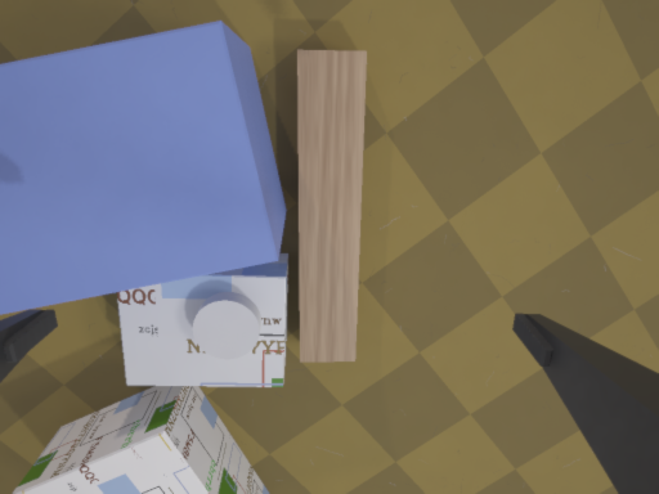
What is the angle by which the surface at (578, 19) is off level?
0 deg
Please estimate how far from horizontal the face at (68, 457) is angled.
90 deg
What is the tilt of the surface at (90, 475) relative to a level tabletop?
0 deg
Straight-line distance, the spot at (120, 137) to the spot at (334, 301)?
4 inches
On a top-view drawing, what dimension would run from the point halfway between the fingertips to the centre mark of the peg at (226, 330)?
2 inches
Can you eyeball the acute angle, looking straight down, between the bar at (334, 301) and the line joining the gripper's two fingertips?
90 deg
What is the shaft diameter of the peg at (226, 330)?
1 inch
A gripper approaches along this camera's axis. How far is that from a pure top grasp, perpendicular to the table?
19 deg
